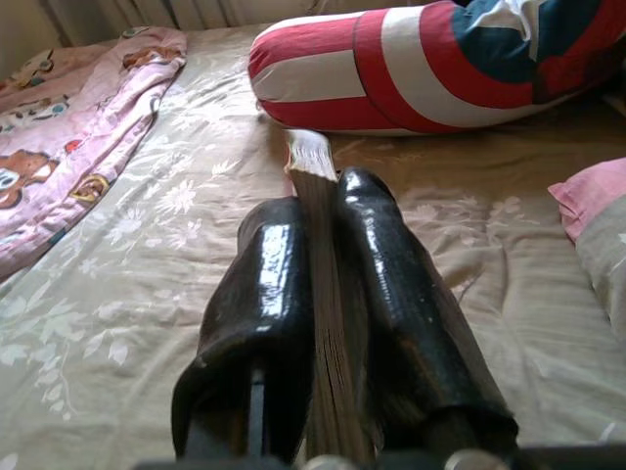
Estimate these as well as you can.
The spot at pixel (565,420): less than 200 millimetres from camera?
no

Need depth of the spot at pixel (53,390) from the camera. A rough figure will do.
Approximately 48 centimetres.

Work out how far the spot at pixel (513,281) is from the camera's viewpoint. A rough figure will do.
Looks like 48 centimetres.

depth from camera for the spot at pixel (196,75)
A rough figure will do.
The depth is 113 centimetres.

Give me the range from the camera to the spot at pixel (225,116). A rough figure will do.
It's about 93 centimetres away.

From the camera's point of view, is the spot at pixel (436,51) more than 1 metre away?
no

